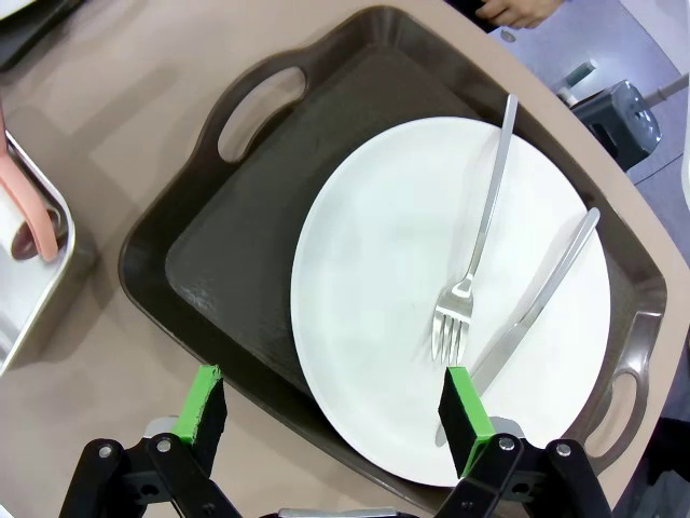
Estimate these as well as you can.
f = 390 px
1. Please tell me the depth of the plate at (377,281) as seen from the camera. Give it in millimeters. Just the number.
252
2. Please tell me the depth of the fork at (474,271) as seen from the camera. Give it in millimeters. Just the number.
264
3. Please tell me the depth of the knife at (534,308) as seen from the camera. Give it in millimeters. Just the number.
270
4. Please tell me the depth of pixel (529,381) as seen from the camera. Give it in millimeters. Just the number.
263
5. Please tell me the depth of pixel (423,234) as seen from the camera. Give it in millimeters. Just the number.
261
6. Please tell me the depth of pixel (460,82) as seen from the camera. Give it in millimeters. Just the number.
288
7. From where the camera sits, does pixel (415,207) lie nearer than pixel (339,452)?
No.
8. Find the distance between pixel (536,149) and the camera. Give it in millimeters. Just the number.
286
